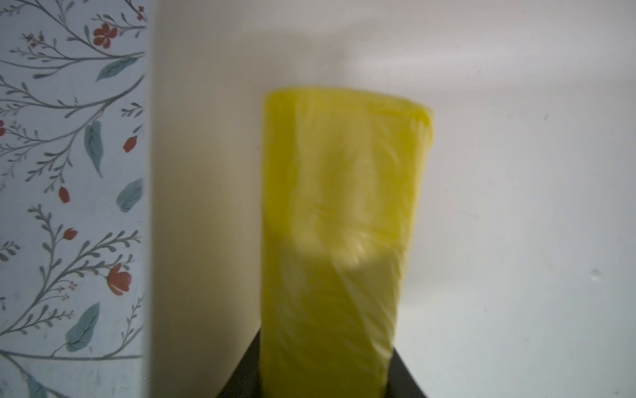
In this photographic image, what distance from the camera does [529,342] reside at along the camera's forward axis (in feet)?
0.365

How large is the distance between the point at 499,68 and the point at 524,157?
4.4 centimetres

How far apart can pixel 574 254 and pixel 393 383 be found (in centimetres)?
12.0

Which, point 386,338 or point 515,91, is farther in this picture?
point 515,91

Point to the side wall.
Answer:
[206, 172]

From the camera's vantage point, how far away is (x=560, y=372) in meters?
0.110

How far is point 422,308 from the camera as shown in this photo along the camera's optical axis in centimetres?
11.6

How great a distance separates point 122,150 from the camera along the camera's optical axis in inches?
5.54

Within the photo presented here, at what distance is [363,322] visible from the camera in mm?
62

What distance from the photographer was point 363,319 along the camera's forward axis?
0.203 ft

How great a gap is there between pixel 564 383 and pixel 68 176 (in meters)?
0.299

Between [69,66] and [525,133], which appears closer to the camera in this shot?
[525,133]

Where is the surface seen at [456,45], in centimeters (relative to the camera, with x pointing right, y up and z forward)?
(7.2, 7.4, 11.5)

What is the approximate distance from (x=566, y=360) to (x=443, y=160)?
0.110m

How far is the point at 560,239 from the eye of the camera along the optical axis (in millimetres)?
111

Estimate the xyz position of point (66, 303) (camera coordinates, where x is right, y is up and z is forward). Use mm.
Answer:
(-155, -60, 137)

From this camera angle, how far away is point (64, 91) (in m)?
0.145
